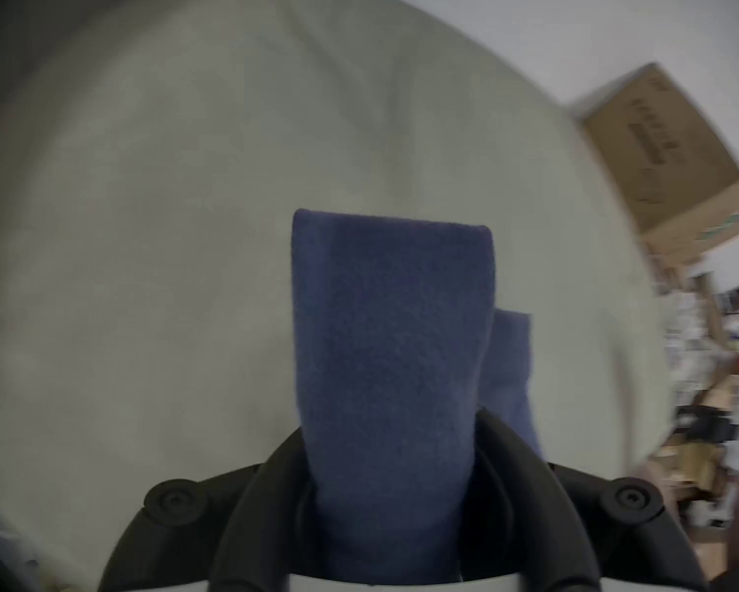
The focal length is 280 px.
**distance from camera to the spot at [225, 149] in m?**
0.187

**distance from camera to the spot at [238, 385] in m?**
0.152

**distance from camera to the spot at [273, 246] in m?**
0.182

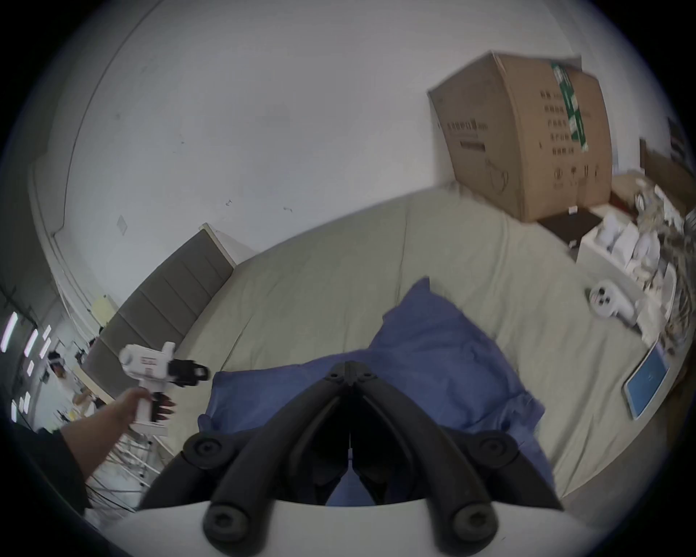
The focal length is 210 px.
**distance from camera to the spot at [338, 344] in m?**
0.414

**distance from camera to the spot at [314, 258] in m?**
0.807

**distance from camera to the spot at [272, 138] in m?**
0.863

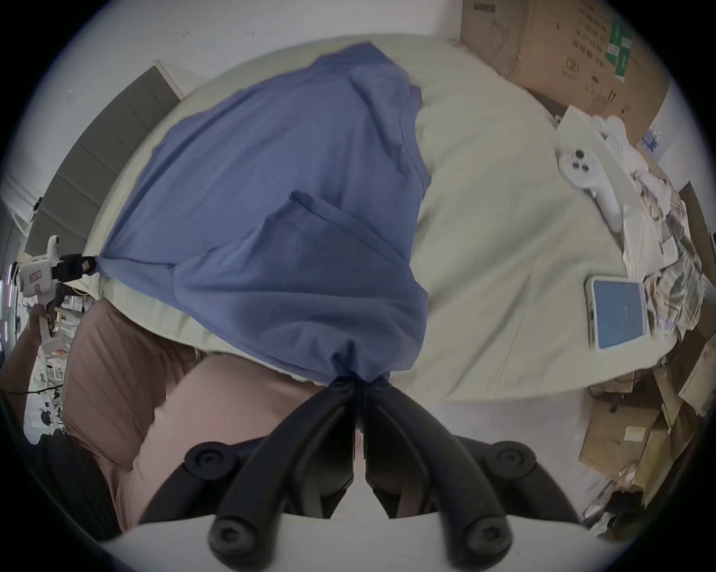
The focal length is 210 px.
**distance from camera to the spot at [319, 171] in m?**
0.170

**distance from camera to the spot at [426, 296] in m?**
0.144

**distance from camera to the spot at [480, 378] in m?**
0.128

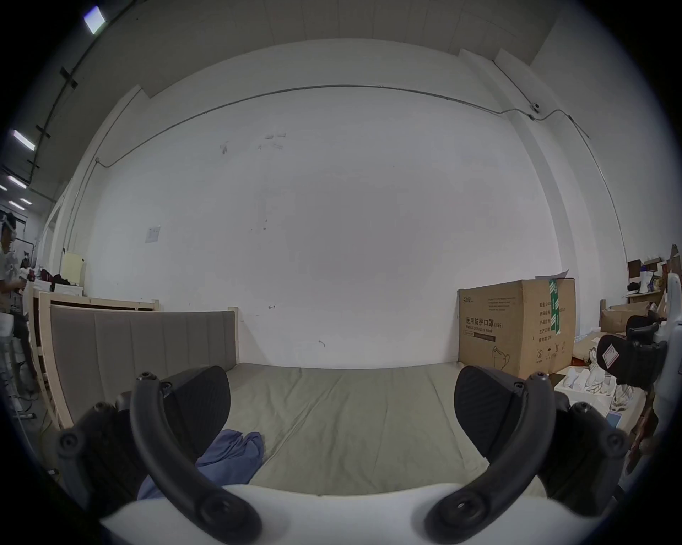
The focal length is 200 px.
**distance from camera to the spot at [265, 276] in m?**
1.305

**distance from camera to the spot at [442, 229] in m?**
1.313

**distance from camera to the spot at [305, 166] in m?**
1.428

